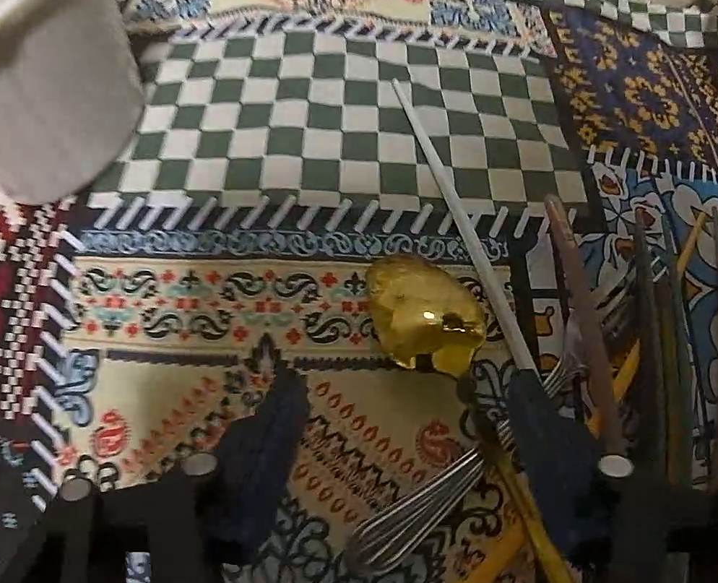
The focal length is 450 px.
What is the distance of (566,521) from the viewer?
0.220ft

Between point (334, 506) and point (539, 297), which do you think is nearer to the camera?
point (334, 506)

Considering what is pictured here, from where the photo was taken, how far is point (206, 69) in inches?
7.04

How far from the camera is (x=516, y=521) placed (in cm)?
12.3

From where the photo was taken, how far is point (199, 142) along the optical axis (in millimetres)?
166

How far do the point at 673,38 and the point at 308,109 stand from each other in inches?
11.22

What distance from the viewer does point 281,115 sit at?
172 mm

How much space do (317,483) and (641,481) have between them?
9.4 centimetres

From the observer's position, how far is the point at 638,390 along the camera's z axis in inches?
5.41

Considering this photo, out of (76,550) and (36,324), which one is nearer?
(76,550)

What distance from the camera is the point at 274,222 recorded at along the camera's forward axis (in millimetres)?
156

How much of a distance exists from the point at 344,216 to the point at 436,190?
0.04 m

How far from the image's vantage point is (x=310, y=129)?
17.1 cm

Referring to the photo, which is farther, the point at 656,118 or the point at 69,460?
the point at 656,118

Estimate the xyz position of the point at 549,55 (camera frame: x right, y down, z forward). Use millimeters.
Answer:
(102, -129, 202)

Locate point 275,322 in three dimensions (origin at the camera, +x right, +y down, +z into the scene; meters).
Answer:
(-0.028, 0.010, 0.145)

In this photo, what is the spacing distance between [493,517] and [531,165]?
140 millimetres
